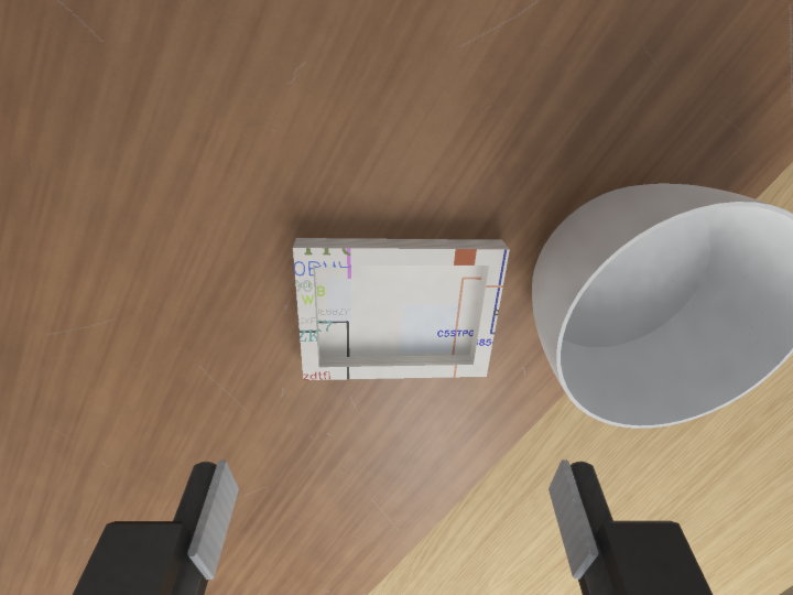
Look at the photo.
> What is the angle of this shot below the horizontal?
around 60 deg
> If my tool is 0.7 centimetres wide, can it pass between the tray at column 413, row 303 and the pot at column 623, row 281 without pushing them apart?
yes
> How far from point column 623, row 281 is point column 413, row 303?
around 10.3 centimetres
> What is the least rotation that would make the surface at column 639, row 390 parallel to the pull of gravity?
around 7 deg
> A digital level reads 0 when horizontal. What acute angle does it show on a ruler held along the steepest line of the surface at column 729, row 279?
around 75 deg
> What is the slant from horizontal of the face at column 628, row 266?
around 0 deg
